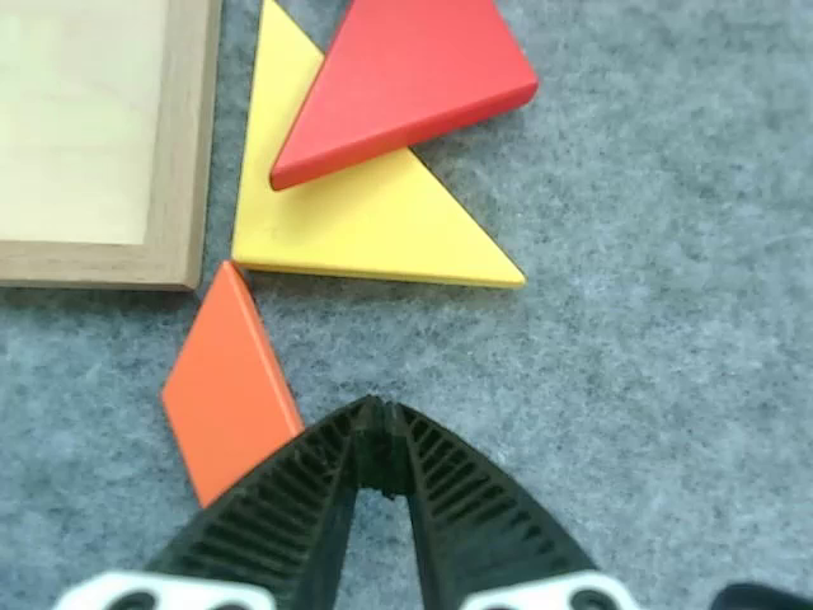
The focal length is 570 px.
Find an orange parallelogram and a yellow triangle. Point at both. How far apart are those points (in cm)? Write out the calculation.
Orange parallelogram: pixel (229, 383), depth ~ 12.8 cm
Yellow triangle: pixel (369, 221), depth ~ 13.5 cm
Gap in the image plane ~ 4.8 cm
Depth gap = 13.5 - 12.8 = 0.7 cm
Distance = sqrt(gap in the image plane**2 + depth gap**2) = sqrt(4.8**2 + 0.7**2) = 4.9 cm
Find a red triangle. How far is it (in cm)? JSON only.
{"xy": [400, 78], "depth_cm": 13.2}
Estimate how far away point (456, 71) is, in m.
0.13
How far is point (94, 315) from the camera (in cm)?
13.6
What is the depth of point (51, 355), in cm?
13.5
